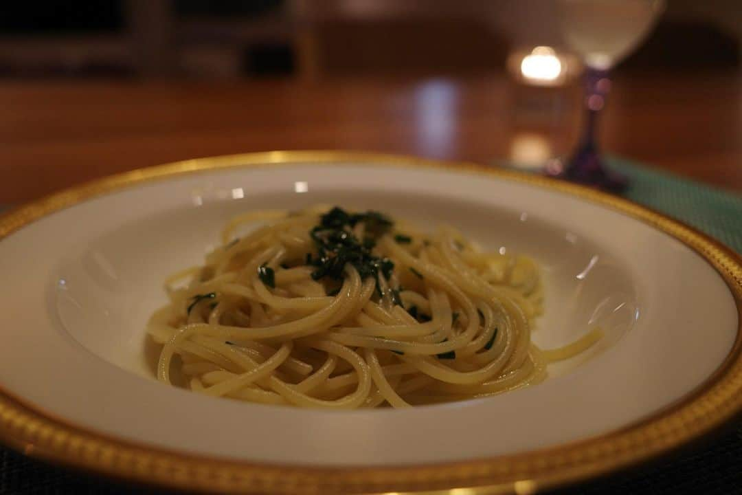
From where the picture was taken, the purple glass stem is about 55.0 cm away.
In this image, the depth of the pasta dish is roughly 36.2 cm.
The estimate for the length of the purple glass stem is 6.4 cm.
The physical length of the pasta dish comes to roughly 16.1 cm.
